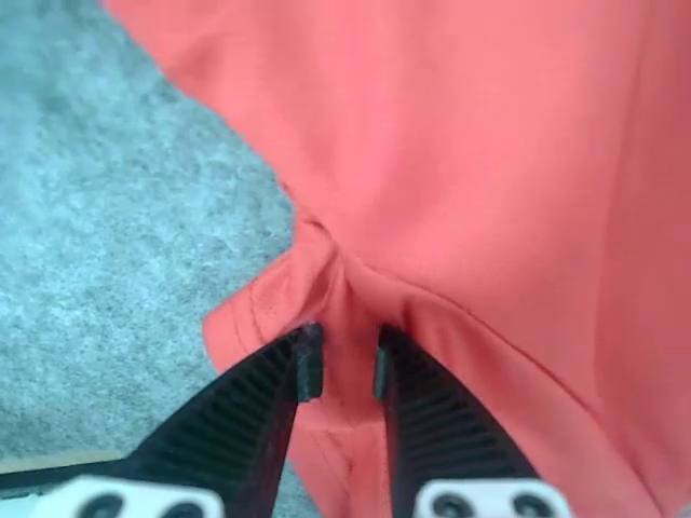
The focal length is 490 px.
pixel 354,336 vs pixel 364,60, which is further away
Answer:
pixel 354,336
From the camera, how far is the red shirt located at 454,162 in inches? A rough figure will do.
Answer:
4
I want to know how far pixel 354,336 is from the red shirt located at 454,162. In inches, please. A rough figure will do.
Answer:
2
